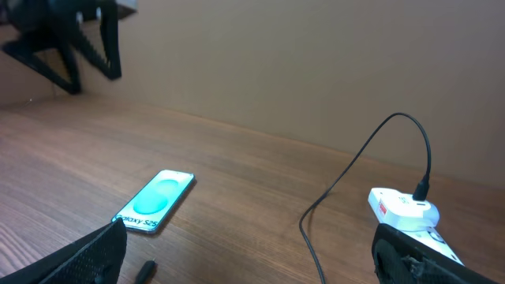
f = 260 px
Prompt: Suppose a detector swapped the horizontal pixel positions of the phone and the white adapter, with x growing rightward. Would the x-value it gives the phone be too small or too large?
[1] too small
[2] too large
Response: [2] too large

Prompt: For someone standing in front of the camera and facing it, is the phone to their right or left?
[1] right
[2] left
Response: [1] right

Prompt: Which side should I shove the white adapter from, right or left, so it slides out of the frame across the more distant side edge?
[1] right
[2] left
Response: [1] right

